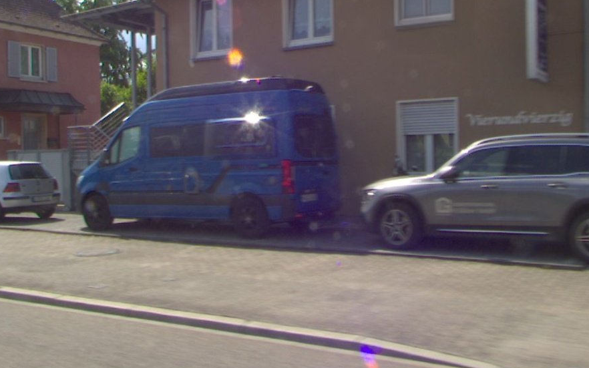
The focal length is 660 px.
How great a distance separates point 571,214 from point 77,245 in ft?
26.8

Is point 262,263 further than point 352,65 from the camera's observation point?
No

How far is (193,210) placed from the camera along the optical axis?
12401 mm

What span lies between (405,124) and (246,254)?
15.8ft

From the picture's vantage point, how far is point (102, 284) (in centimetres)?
811

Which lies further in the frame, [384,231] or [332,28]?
[332,28]

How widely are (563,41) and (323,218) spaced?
5249 millimetres

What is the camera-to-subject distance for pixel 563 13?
1162cm

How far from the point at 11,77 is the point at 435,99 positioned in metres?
19.3

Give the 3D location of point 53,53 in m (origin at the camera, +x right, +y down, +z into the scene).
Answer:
(-10.21, -5.34, 27.63)

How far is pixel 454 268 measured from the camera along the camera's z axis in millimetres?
8882

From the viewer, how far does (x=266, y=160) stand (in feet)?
37.7

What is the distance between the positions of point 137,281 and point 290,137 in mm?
4108

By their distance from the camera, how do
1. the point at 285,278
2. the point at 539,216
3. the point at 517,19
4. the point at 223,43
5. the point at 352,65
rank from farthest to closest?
the point at 223,43 → the point at 352,65 → the point at 517,19 → the point at 539,216 → the point at 285,278

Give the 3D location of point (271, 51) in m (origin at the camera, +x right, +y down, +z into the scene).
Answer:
(-0.52, -2.89, 14.86)

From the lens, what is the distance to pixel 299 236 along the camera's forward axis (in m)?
11.9

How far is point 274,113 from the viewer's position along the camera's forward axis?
37.8ft

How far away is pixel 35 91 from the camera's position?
83.2 ft

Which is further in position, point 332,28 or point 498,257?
point 332,28

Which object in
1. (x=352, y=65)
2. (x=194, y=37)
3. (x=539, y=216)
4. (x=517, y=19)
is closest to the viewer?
(x=539, y=216)

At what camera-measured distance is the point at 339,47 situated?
45.8ft

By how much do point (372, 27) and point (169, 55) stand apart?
18.4 ft

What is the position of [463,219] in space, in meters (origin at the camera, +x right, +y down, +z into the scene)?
(2.46, 0.49, 9.55)
